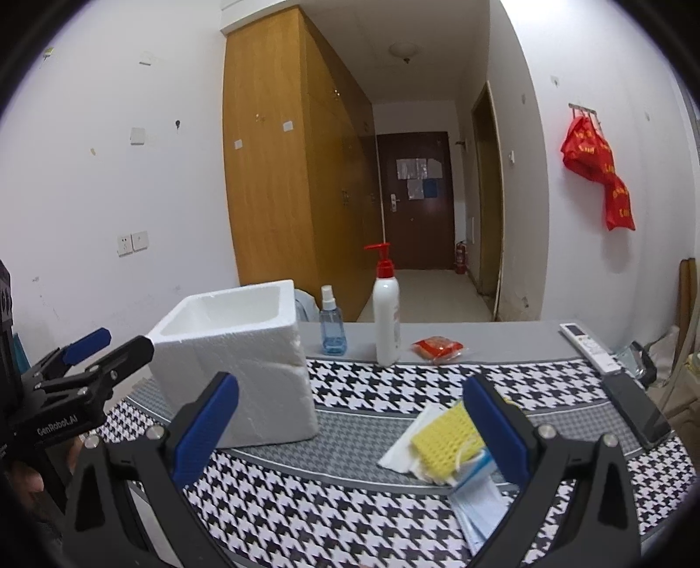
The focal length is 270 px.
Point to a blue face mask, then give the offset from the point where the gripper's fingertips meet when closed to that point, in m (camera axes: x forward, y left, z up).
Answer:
(477, 502), offset (0.050, -0.120, -0.161)

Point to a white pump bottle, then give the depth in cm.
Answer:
(386, 321), 41.4 cm

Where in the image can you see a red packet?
[438, 349]

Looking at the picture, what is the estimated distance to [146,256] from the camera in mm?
995

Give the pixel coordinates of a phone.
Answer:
[636,407]

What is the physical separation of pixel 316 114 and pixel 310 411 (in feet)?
5.687

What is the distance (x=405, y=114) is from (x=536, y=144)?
2.872 m

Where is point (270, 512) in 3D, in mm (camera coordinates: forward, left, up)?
(197, 81, -217)

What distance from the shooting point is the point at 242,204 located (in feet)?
5.021

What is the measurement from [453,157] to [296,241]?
295.4cm

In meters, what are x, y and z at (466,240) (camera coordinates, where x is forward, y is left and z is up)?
(3.538, -1.655, 0.816)

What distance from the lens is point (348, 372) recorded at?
438 millimetres

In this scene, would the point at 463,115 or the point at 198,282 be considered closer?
the point at 198,282

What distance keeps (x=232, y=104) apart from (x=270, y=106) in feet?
1.045

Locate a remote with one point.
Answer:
(589, 347)

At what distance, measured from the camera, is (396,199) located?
3.656 m

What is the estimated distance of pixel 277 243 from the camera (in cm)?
156.1

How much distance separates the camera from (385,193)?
144.32 inches

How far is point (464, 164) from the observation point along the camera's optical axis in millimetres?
3061

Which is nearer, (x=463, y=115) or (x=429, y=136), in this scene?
(x=463, y=115)

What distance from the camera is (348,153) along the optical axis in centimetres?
211.5

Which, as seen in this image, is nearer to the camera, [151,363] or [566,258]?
[151,363]

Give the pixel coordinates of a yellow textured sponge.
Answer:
[449, 440]
